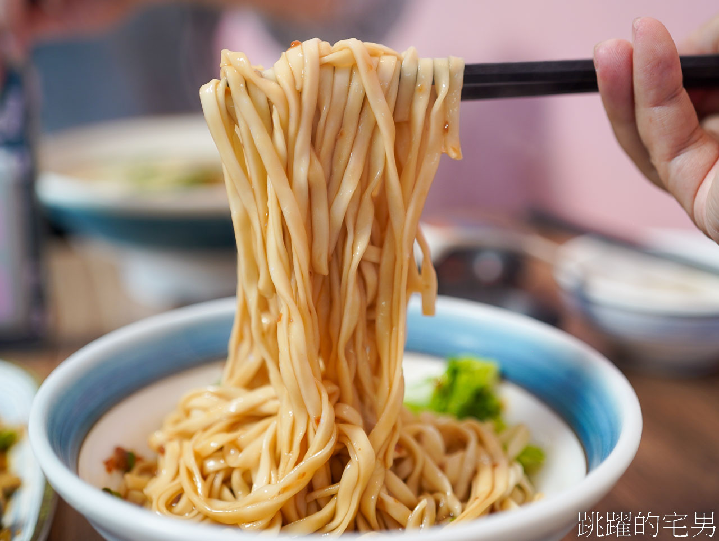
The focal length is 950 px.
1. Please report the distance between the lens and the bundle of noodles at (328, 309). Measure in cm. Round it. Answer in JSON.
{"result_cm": 29}
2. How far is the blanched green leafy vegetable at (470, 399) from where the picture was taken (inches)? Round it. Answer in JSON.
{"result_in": 13}
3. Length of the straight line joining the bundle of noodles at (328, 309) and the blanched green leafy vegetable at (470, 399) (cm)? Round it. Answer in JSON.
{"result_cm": 7}
